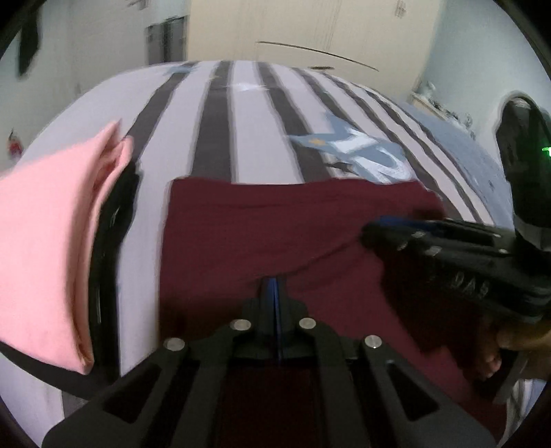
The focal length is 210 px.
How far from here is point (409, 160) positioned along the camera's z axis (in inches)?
10.27

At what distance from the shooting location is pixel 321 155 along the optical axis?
0.686 ft

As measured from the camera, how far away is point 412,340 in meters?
0.11

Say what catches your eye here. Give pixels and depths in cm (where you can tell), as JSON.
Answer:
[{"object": "maroon garment", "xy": [262, 227], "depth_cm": 14.2}, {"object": "folded pink garment", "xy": [52, 248]}]

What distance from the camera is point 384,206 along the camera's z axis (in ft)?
0.58

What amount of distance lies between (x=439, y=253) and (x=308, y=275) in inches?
3.43

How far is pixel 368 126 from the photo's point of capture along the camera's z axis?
0.29 meters

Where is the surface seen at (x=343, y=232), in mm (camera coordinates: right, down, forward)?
(54, 6, 150)

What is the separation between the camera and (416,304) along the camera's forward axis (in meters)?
0.12

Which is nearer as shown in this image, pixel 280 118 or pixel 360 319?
pixel 360 319

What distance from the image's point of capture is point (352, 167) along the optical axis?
20.8cm

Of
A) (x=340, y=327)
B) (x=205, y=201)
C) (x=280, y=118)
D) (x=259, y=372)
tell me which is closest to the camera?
(x=259, y=372)

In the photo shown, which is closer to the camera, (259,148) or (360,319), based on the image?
(360,319)

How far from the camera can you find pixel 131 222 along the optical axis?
126mm

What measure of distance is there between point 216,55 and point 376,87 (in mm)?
1010

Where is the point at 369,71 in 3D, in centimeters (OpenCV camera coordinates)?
(62.1, -95.9, 95.6)

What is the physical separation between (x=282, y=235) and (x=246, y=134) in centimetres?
12.6

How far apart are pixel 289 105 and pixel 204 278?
271mm
